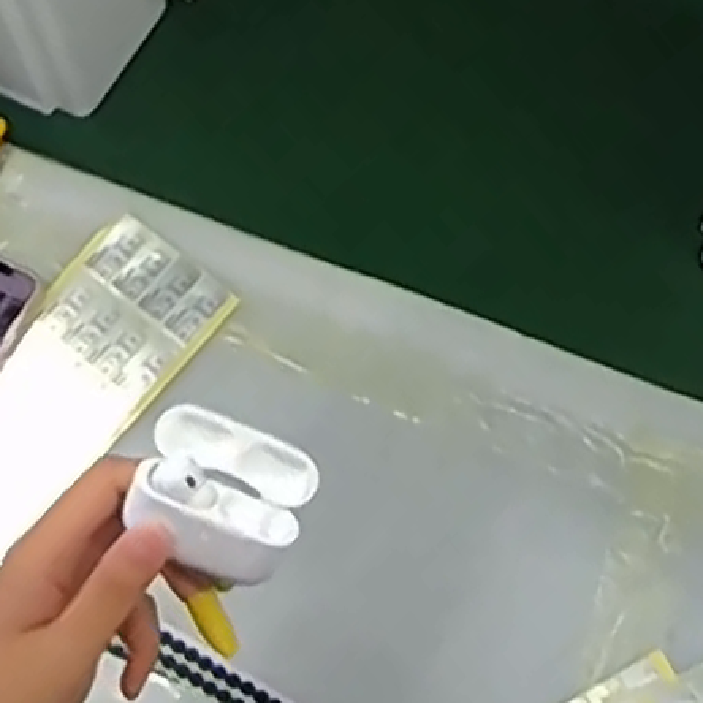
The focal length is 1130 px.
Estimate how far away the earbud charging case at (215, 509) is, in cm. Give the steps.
Edge pixels: (138, 466), (299, 534)
Real size ≈ 6.1 cm
Size in pixels = sqrt((299 - 138)^2 + (534 - 466)^2) = 175 px
Depth = focal length * real size / size in pixels = 1130 * 6.1 / 175 = 39.4 cm
